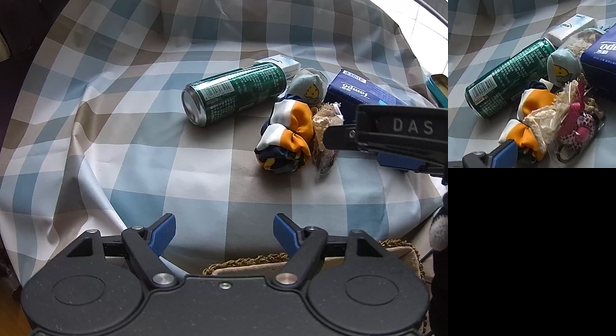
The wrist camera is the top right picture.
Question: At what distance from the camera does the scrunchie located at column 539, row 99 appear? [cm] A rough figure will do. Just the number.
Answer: 22

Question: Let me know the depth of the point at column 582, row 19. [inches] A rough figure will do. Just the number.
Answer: 13

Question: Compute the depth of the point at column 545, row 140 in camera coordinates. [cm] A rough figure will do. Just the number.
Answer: 18

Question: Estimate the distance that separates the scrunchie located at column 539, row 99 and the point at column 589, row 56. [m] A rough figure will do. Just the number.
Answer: 0.07

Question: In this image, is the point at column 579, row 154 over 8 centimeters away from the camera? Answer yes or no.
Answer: yes

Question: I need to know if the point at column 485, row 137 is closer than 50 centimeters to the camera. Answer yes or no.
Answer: yes

